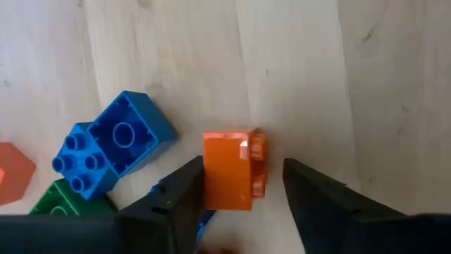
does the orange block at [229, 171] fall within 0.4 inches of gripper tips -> Nope.
